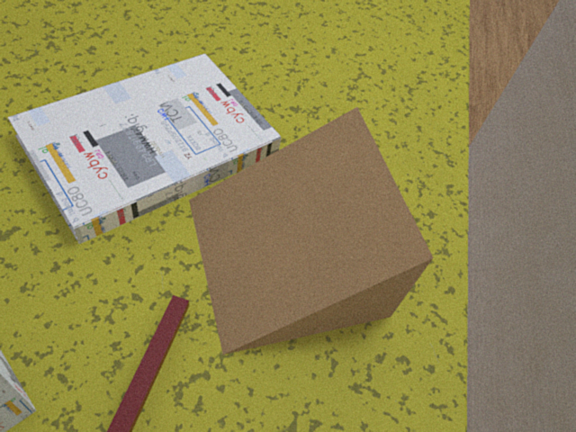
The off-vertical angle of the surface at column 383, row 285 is 0 deg.
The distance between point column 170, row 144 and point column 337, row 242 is 169 millimetres.
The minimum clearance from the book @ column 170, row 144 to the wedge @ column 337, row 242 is 5 millimetres.
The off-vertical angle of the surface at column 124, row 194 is 90 deg.
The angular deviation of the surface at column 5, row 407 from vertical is 0 deg.
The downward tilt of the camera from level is 54 deg.
